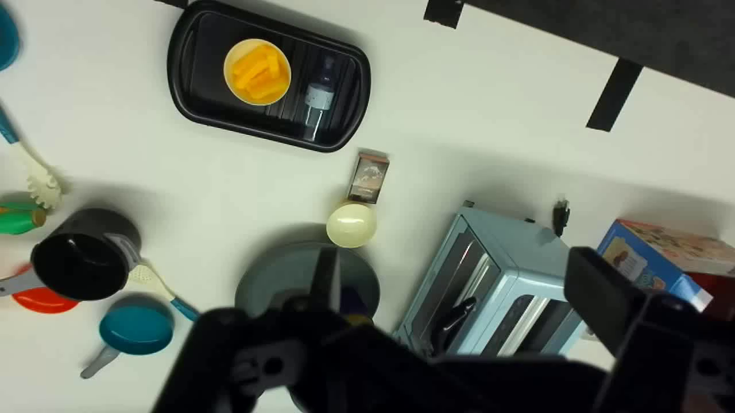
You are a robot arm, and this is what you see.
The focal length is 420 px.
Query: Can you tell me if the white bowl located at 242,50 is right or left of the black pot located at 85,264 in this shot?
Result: right
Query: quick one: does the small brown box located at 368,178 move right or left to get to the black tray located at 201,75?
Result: left
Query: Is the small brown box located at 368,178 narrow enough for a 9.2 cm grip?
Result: yes
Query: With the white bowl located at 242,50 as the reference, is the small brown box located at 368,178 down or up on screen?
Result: down
